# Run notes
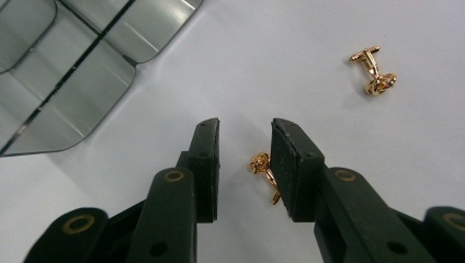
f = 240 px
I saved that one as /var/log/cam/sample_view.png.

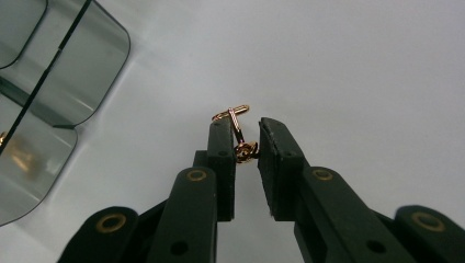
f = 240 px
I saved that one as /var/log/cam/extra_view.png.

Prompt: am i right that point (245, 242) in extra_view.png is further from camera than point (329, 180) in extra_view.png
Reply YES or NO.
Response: YES

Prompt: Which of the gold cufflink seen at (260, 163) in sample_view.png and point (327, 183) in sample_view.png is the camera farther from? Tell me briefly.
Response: The gold cufflink seen at (260, 163) in sample_view.png, by depth.

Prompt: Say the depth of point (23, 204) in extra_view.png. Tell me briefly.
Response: Approximately 14.1 cm.

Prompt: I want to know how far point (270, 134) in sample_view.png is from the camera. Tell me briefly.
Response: Its depth is about 13.1 cm.

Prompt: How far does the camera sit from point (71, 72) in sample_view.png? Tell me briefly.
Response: It's about 13.4 cm away.

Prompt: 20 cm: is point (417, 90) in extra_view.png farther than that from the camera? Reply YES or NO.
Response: NO

